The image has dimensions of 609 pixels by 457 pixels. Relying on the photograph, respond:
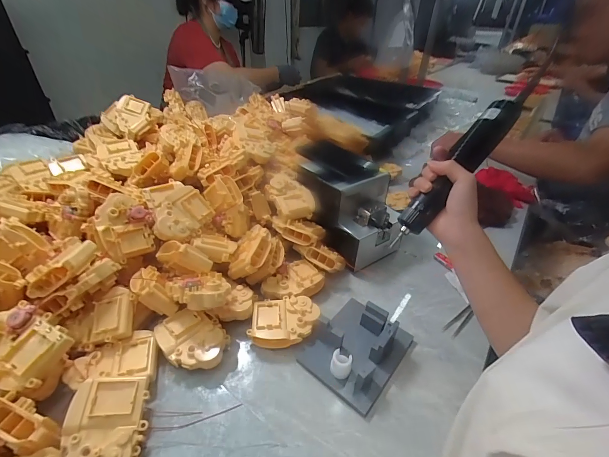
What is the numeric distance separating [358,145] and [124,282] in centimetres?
62.3

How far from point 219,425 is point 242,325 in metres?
0.132

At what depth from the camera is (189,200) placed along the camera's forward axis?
48.6 cm

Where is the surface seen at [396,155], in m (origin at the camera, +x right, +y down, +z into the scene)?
(0.286, -0.227, 0.933)

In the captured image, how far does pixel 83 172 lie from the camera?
57.5cm

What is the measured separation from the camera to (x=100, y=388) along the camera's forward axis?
0.326 m

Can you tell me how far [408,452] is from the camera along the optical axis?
1.088 feet

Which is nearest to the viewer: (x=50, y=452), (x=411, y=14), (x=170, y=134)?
(x=50, y=452)

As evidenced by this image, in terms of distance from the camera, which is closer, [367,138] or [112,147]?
[112,147]

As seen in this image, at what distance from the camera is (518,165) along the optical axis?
0.779m

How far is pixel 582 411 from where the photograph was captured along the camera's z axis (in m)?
0.171

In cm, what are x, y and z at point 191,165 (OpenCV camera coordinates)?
(-21.5, -12.0, 57.3)

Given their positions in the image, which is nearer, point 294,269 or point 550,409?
point 550,409

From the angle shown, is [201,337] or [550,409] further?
[201,337]

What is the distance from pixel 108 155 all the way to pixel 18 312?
341 mm

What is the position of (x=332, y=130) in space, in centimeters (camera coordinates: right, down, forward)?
(7.7, -26.4, 81.6)

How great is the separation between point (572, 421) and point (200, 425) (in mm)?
344

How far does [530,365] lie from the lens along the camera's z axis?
228 millimetres

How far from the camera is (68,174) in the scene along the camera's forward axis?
0.563 meters

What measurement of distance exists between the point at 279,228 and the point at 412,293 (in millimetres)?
256

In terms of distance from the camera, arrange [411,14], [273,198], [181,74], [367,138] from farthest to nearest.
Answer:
[411,14] → [181,74] → [367,138] → [273,198]

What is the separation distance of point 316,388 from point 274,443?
7.7cm

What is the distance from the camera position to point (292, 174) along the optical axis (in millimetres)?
634
